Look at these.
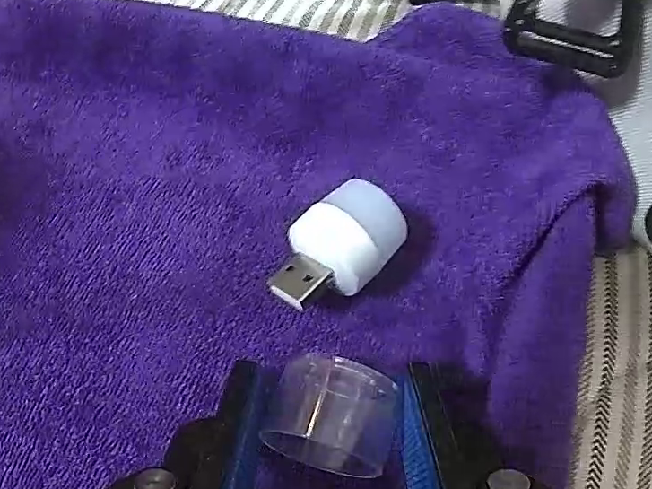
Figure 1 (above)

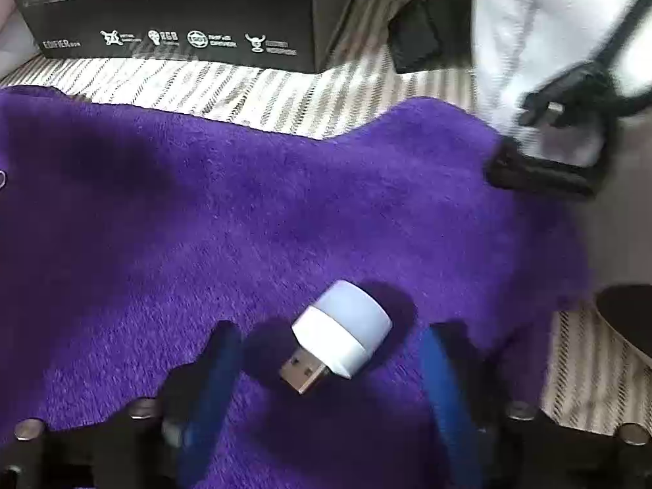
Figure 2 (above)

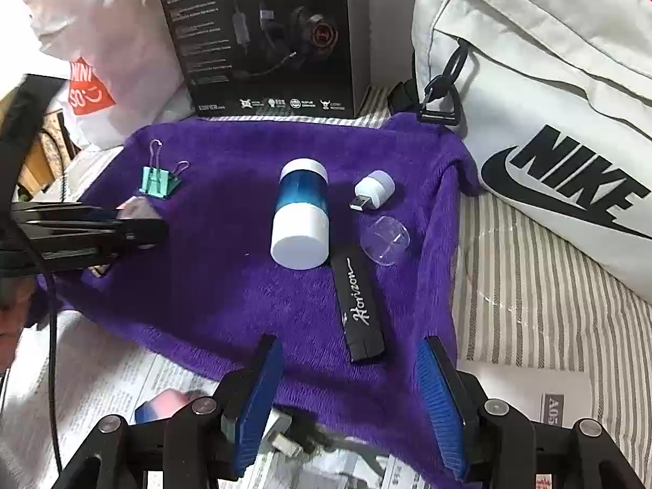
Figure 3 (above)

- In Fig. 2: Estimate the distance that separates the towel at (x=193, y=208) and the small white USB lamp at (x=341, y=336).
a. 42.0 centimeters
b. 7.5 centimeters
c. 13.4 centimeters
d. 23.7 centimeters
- b
